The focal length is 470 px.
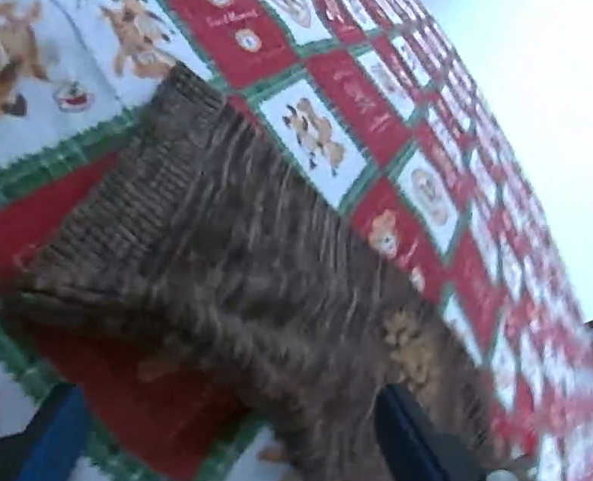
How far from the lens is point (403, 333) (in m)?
0.257

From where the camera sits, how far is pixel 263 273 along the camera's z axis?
17.6 centimetres

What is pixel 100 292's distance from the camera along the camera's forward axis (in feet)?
0.382

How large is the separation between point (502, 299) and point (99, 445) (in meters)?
0.462

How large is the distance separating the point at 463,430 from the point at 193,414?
0.721ft

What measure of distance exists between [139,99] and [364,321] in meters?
0.144

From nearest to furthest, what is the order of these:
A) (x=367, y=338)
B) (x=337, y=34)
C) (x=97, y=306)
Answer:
1. (x=97, y=306)
2. (x=367, y=338)
3. (x=337, y=34)

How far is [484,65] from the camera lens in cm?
180.4

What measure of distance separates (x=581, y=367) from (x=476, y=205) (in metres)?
0.711

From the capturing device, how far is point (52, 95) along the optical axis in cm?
13.3

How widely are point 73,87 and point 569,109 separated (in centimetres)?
214.2

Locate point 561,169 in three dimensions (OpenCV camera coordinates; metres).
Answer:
(1.241, -0.338, 1.900)

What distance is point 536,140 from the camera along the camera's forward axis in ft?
6.175

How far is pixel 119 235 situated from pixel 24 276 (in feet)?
0.111

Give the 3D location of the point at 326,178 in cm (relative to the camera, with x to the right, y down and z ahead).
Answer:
(1.7, -3.5, 26.4)

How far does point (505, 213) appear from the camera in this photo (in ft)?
2.150

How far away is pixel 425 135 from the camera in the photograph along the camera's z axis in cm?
44.1

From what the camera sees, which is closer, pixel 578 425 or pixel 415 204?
pixel 415 204

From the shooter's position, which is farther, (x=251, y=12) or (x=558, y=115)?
(x=558, y=115)

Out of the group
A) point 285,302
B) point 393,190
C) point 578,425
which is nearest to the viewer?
point 285,302

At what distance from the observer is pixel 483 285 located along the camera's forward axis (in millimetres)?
417

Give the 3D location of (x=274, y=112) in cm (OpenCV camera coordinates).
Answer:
(-1.1, -7.0, 24.9)
